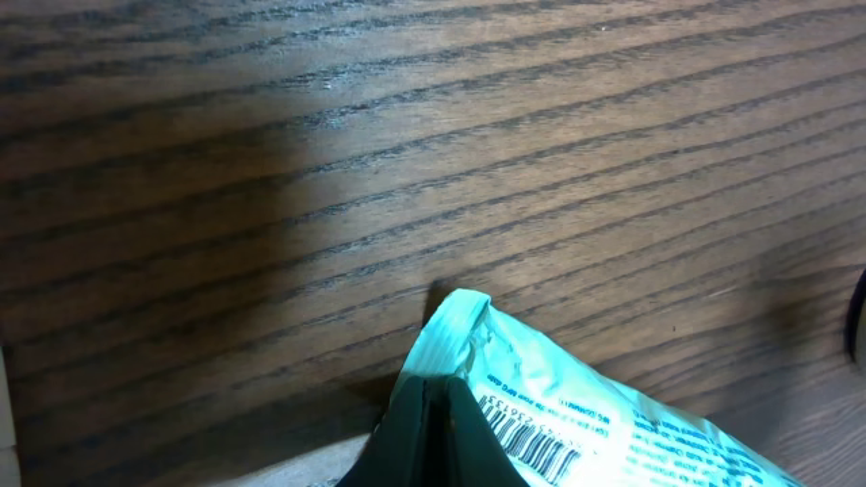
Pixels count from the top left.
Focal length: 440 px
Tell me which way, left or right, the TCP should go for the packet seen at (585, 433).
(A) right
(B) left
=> A
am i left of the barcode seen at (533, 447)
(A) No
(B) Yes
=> B
